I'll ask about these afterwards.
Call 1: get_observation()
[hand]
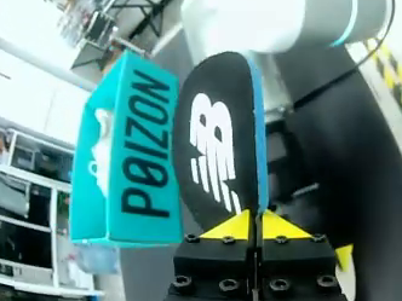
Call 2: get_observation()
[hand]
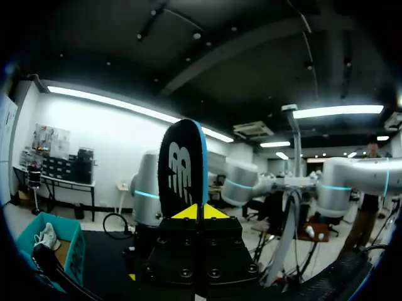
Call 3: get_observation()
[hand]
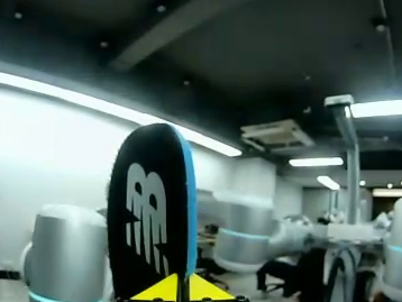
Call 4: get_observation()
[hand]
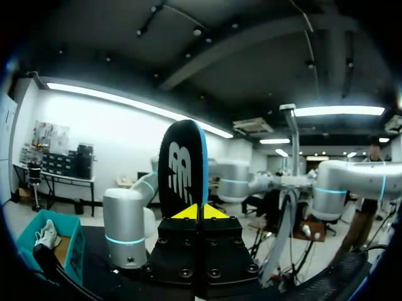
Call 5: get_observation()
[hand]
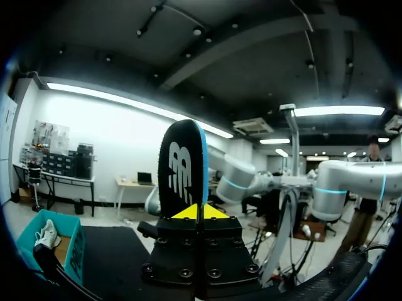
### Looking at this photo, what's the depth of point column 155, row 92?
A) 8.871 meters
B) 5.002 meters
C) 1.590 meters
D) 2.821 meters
D)

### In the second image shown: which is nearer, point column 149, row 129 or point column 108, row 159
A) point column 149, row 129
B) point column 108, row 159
B)

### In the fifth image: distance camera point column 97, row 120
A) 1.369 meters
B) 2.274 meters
B)

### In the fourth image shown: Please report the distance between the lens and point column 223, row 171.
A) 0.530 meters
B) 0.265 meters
A)

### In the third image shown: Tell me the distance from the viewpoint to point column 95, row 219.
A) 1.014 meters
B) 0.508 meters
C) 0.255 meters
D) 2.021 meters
C)

